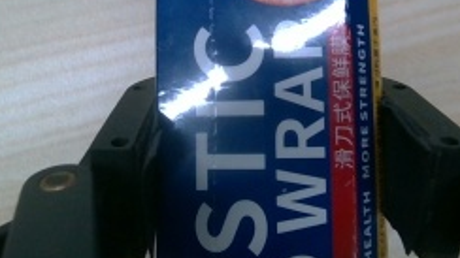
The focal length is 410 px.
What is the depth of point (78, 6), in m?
0.134
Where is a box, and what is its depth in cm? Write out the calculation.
Position in the image: (272, 236)
Edge pixels: (157, 80), (379, 80)
Size in the image = 379 − 157 = 222 px
Actual size ≈ 4.6 cm
Depth = focal length × actual size / size in the image = 410 × 4.6 / 222 = 8.5 cm
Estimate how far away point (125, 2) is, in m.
0.135
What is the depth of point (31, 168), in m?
0.129
